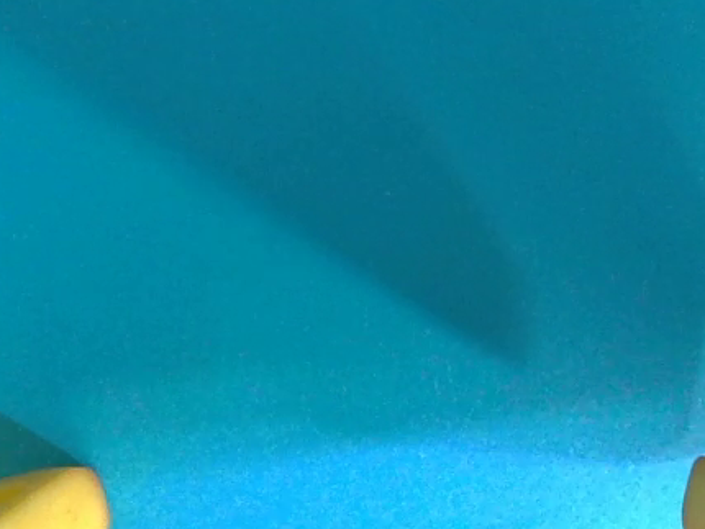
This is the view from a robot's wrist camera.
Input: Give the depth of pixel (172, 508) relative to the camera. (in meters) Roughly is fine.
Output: 0.09 m
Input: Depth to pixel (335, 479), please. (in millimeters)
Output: 93 mm
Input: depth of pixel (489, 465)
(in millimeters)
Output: 94 mm
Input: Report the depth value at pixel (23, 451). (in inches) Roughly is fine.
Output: 3 in
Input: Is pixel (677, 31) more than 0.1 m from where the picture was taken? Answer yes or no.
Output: no
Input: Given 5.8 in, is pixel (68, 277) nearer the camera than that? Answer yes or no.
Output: yes
